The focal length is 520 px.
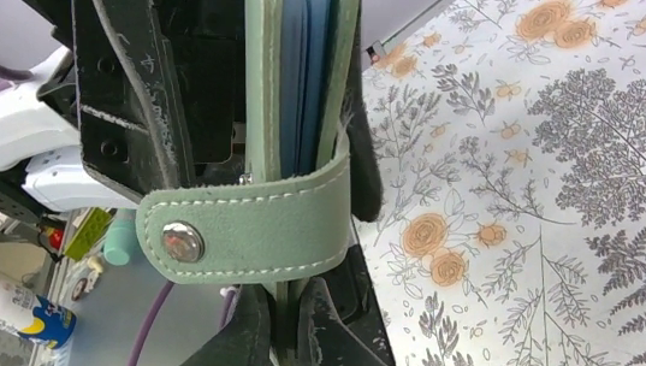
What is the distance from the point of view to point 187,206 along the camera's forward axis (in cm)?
10.1

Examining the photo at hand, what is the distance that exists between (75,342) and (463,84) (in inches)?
23.62

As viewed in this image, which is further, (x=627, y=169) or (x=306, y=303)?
(x=627, y=169)

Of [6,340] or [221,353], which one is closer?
[221,353]

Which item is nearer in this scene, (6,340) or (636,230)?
(636,230)

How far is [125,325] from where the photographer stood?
628 mm

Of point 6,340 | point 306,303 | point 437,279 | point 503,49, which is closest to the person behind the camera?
point 306,303

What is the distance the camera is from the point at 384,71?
1.921ft

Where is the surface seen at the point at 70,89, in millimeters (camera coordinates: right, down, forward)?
(-158, -58, 319)

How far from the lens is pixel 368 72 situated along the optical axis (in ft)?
1.985

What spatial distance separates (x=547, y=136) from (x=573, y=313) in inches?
5.58

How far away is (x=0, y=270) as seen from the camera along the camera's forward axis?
248.3 cm

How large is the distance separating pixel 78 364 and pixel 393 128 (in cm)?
50.3

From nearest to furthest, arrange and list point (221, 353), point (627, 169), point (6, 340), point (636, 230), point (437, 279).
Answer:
1. point (221, 353)
2. point (636, 230)
3. point (627, 169)
4. point (437, 279)
5. point (6, 340)

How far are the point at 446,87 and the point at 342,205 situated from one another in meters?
0.420

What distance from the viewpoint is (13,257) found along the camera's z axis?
255.4cm

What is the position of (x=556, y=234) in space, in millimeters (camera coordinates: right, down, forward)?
(153, 34, 350)

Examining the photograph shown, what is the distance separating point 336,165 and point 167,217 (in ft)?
0.116

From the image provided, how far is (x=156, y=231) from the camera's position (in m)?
0.104

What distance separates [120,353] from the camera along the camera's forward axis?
1.957ft

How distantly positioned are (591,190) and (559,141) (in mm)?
52

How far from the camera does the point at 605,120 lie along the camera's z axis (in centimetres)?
37.6

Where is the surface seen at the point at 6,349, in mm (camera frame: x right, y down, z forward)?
(-1272, 666, 1952)
